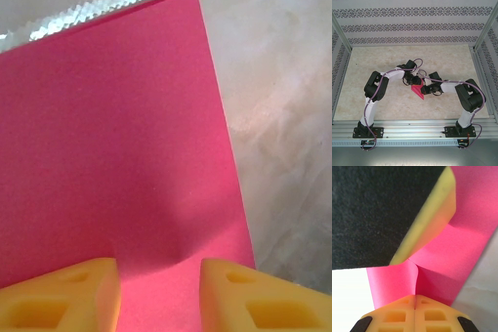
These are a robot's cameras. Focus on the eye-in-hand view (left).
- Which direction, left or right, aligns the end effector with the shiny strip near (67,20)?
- It's left for the shiny strip near (67,20).
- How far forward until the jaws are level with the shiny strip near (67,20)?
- 0.006 m or so.
